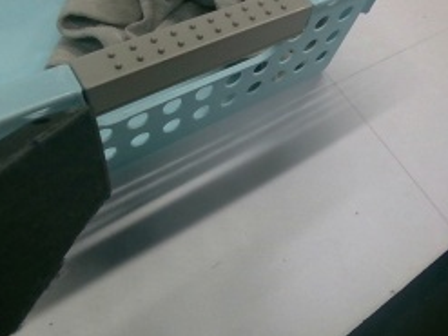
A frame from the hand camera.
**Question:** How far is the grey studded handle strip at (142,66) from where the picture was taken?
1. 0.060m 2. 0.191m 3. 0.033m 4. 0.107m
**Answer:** 4

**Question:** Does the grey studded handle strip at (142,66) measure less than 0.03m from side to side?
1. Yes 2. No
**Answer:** 1

